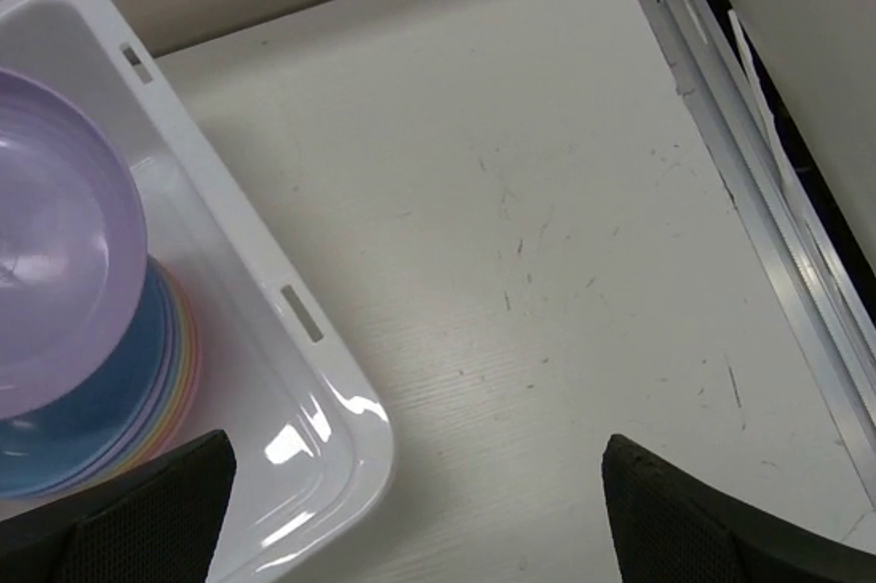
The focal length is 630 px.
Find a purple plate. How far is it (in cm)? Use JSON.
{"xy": [37, 227], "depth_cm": 36.3}
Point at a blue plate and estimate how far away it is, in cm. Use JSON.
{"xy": [2, 459], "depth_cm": 40.7}
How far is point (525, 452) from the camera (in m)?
0.444
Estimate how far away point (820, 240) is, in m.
0.474
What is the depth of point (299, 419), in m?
0.468
